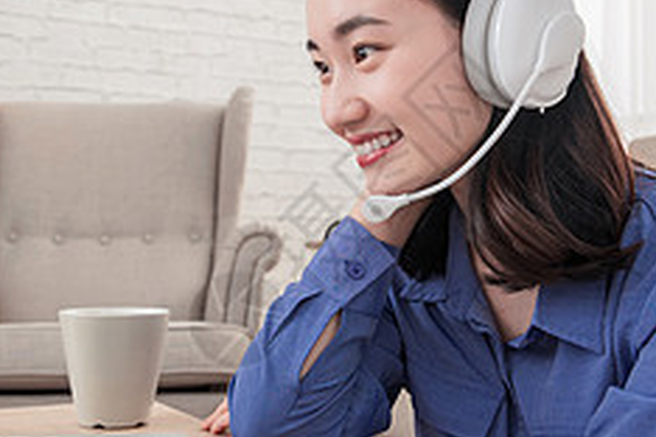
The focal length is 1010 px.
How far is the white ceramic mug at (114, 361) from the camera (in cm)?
95.9
